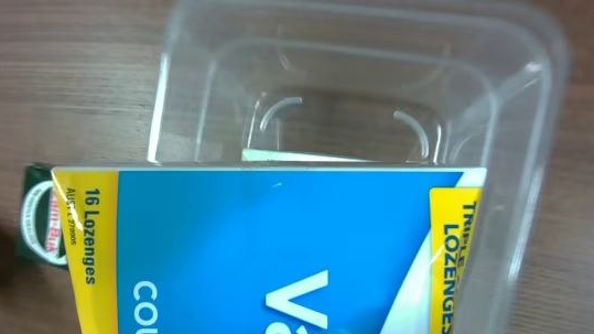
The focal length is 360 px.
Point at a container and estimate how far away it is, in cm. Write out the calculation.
Pixel: (396, 82)
Endpoints: (158, 97), (539, 191)
Size in the image = √((539 − 158)² + (191 − 97)²) = 392 px
True size ≈ 23.9 cm
Distance = focal length × true size ÷ size in the image = 360 × 23.9 ÷ 392 = 21.9 cm
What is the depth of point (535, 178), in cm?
19.7
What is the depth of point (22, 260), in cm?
27.2
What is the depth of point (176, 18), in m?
0.236
